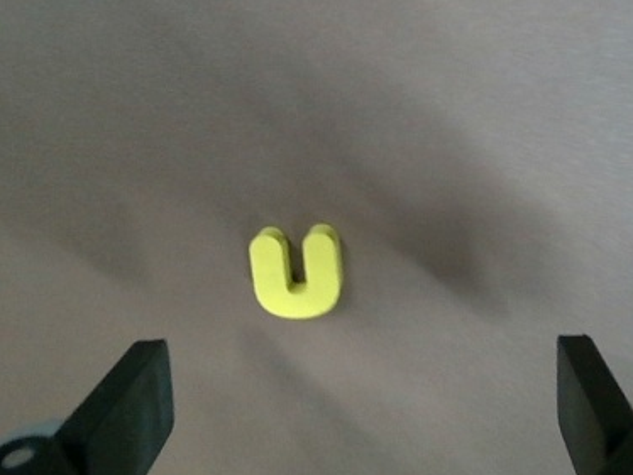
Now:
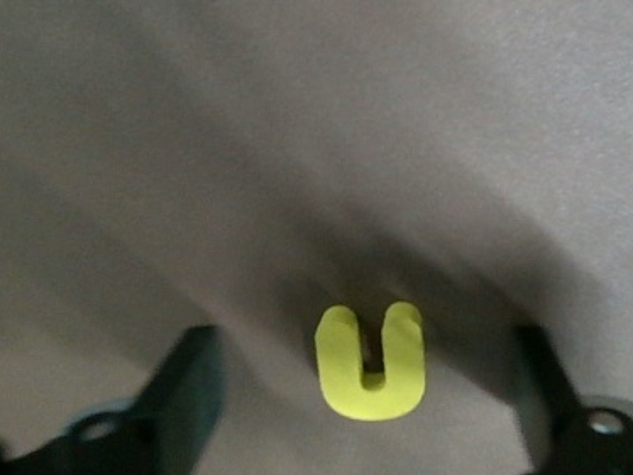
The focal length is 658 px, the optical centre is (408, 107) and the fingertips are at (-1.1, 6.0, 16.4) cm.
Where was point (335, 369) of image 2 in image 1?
[266, 275]
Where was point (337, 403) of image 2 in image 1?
[266, 302]
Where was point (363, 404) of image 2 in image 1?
[287, 304]
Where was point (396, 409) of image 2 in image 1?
[315, 309]
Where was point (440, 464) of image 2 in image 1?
[355, 358]
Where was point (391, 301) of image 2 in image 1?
[317, 221]
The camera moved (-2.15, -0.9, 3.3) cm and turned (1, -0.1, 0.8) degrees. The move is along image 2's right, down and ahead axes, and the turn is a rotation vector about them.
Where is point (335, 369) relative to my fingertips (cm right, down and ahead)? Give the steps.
In image 1: (266, 275)
Lens distortion: small
Corrected for the turn = (266, 275) rotated by (-1, 0.1, -0.8) degrees = (269, 289)
Shift in y = 289 − 369 = -80 px
Pixels from centre = 289 − 107 = 182 px
Depth = (focal length × move down − pixels from centre × move ahead) / shift = (658 × (-0.9) − 182 × 3.3) / (-80) = (-592.2 − 600.6) / (-80) = -1192.8 / (-80) = 14.9 cm
Right of the camera = (x − centre x) × depth / focal length = (335 − 408) × 14.9 / 658 = -1.7 cm
Down from the camera = (y − centre y) × depth / focal length = (369 − 107) × 14.9 / 658 = 5.9 cm
From the fingertips = (right, down, depth) − fingertips = (-1.7, 5.9, 14.9) − (-1.1, 6.0, 16.4) = (-0.6, -0.1, -1.5) cm
Between the fingers? yes
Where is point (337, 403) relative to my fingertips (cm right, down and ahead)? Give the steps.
In image 1: (266, 302)
Lens distortion: small
Corrected for the turn = (266, 302) rotated by (-1, 0.1, -0.8) degrees = (269, 316)
Shift in y = 316 − 403 = -87 px
Pixels from centre = 316 − 107 = 209 px
Depth = (focal length × move down − pixels from centre × move ahead) / shift = (658 × (-0.9) − 209 × 3.3) / (-87) = (-592.2 − 689.7) / (-87) = -1281.9 / (-87) = 14.7 cm
Right of the camera = (x − centre x) × depth / focal length = (337 − 408) × 14.7 / 658 = -1.6 cm
Down from the camera = (y − centre y) × depth / focal length = (403 − 107) × 14.7 / 658 = 6.6 cm
From the fingertips = (right, down, depth) − fingertips = (-1.6, 6.6, 14.7) − (-1.1, 6.0, 16.4) = (-0.5, 0.6, -1.7) cm
Between the fingers? yes
